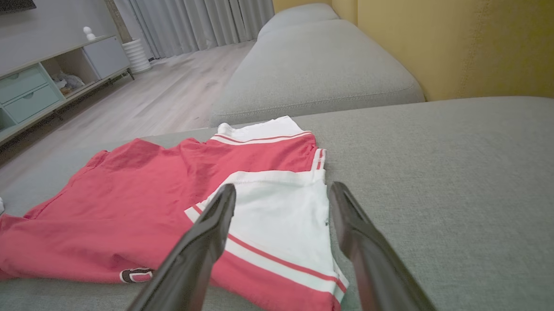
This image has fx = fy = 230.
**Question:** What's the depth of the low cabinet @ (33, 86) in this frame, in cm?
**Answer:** around 175.8 cm

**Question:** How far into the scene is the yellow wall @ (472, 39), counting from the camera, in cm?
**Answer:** around 44.2 cm

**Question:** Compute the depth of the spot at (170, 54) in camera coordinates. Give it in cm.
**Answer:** around 374.7 cm

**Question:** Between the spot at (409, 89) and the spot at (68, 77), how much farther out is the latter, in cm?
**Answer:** around 165.9 cm

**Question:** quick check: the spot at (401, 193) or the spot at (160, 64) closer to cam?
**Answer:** the spot at (401, 193)

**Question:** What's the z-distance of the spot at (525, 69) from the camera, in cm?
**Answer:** around 41.9 cm

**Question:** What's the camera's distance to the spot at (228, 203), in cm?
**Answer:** around 9.5 cm

